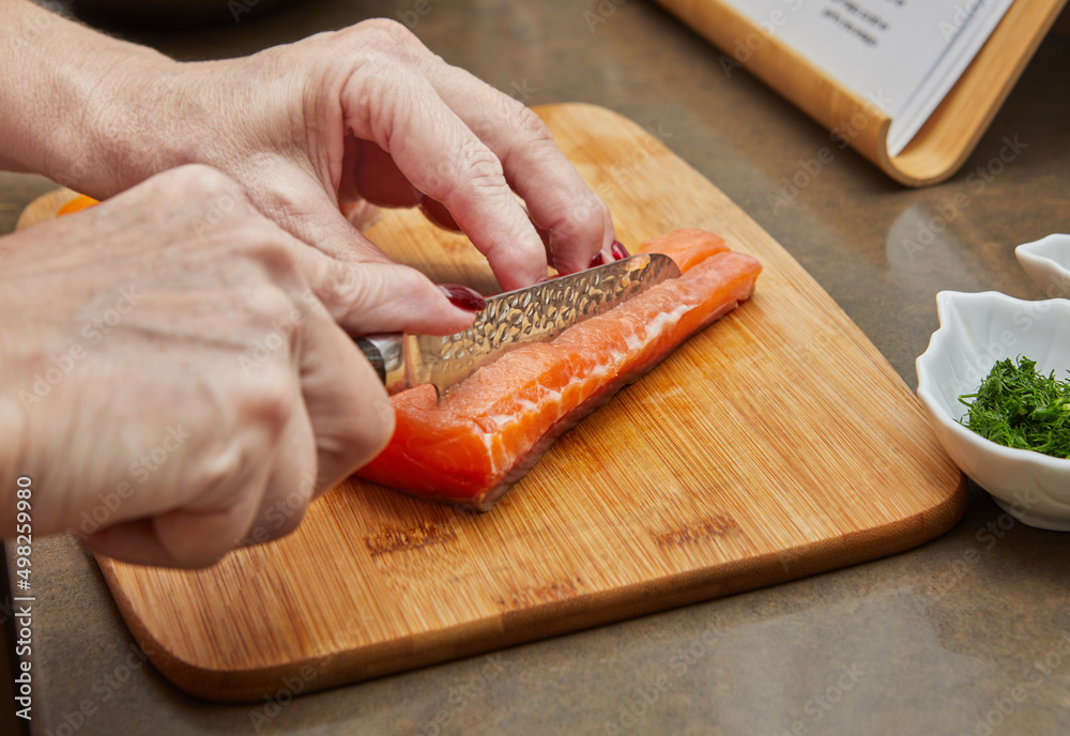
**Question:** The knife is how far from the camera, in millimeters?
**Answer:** 484

